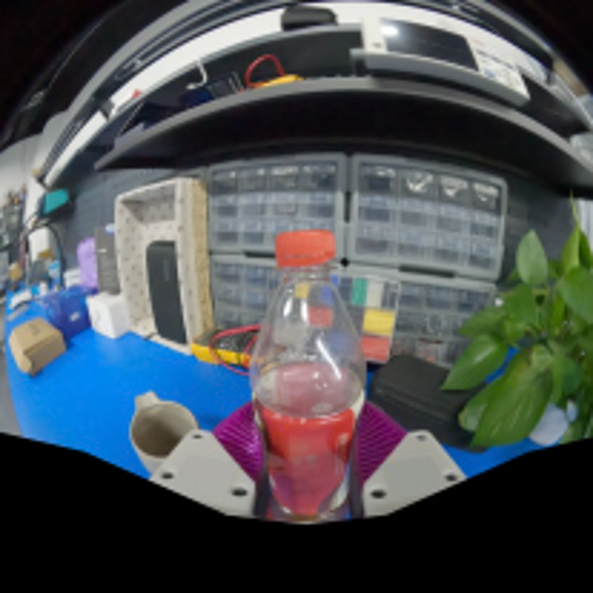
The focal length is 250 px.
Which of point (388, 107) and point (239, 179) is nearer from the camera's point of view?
point (388, 107)

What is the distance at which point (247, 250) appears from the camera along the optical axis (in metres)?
0.47

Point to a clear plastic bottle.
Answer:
[307,379]

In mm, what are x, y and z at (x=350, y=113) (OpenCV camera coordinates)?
(77, -271, 289)

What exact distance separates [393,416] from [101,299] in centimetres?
71.7

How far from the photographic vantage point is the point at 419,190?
33.5 cm

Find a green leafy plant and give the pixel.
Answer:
(545,336)

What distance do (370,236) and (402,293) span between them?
0.365 ft

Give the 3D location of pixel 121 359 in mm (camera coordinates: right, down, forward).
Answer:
(-391, 139, 441)

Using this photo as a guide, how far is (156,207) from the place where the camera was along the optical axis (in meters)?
0.50

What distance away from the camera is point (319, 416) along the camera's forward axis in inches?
3.62

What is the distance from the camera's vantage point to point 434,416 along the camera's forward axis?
0.806 ft

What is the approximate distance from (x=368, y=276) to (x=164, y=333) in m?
0.44

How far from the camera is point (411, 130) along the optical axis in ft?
1.06

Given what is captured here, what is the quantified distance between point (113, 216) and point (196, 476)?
3.736 ft

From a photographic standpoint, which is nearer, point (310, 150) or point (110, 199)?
point (310, 150)

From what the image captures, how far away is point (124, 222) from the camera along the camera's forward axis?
1.579ft

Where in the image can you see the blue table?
(101, 393)

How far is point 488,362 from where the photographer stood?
0.716 feet

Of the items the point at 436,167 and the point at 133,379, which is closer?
the point at 436,167

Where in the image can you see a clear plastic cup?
[368, 313]
